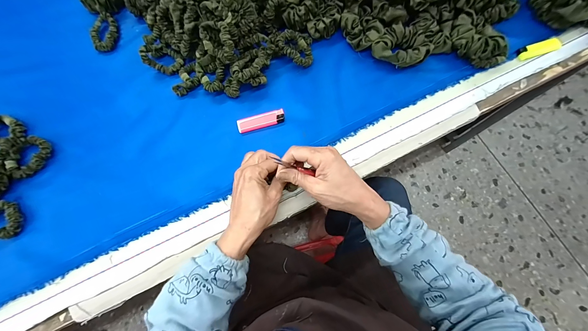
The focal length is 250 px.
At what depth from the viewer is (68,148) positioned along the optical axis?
0.42 metres

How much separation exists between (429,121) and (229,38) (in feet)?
1.19

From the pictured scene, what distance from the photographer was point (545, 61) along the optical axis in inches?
18.22

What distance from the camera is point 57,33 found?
1.655ft

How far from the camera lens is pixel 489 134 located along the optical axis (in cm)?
131.6

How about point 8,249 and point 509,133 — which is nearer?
point 8,249

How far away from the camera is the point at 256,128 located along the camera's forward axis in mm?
428

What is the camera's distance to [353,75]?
47.1 cm

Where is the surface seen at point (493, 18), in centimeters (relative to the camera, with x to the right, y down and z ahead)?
(38.0, -28.0, 47.5)

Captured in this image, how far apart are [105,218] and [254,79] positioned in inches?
12.89

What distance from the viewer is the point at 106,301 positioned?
0.35 meters

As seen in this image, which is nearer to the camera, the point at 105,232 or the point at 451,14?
the point at 105,232

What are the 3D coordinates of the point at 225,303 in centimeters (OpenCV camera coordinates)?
(-8.2, 16.5, 30.0)

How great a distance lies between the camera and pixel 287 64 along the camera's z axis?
479 millimetres

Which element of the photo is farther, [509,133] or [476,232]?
[509,133]

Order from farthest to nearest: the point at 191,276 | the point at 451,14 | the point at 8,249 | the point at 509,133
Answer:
the point at 509,133, the point at 451,14, the point at 8,249, the point at 191,276

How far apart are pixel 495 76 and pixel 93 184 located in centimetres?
72.3

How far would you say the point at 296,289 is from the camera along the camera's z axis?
1.804 ft

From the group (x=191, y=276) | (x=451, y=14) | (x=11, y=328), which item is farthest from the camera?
(x=451, y=14)

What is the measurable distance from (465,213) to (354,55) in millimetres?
1062

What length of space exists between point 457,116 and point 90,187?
2.053 ft

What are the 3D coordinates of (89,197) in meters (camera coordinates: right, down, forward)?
(-0.327, 0.052, 0.400)

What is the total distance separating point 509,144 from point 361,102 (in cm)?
131.9
